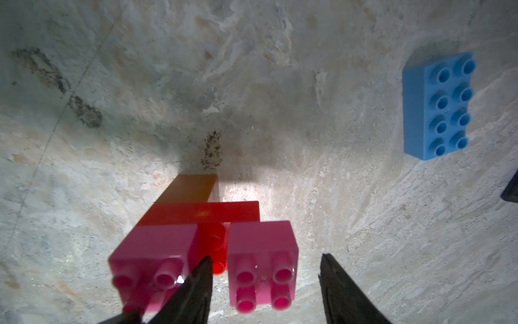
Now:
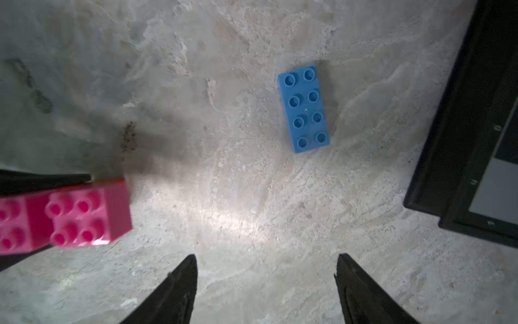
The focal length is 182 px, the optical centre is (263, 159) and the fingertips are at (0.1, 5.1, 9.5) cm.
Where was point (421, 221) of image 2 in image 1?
[511, 210]
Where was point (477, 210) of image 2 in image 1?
out of view
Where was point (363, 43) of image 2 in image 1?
[513, 17]
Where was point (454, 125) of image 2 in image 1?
out of view
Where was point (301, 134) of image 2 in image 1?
[441, 140]
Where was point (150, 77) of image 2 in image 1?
[240, 71]
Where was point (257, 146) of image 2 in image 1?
[366, 150]
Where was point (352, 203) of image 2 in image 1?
[453, 200]
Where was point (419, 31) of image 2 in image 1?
out of view
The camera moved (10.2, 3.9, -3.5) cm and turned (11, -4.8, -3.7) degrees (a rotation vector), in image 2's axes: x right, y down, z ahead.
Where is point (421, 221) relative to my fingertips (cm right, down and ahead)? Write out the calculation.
Match in image 1: (511, 210)
Lens distortion: small
Corrected for the turn = (511, 210) rotated by (-11, 4.8, 3.7) degrees = (583, 282)
Disparity in x = 583 - 421 = 162 px
Pixels from centre = 583 - 263 = 320 px
Depth = (focal length * move right - pixels from centre * move ahead) / disparity = (182 * 10.2 - 320 * (-3.5)) / 162 = (1856.4 - (-1120)) / 162 = 2976.4 / 162 = 18.4 cm
Right of the camera: about 15.9 cm
Down from the camera: about 5.8 cm
From the fingertips = (right, down, depth) - fingertips = (15.9, 5.8, 18.4) - (0.1, 5.1, 9.5) = (15.8, 0.7, 8.9) cm
Between the fingers? no
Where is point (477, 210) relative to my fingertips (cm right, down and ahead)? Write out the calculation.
Match in image 1: out of view, so can't triangulate
Depth: about 13.9 cm
Right of the camera: about 16.3 cm
Down from the camera: about 3.6 cm
From the fingertips = (right, down, depth) - fingertips = (16.3, 3.6, 13.9) - (0.1, 5.1, 9.5) = (16.2, -1.5, 4.4) cm
Between the fingers? no
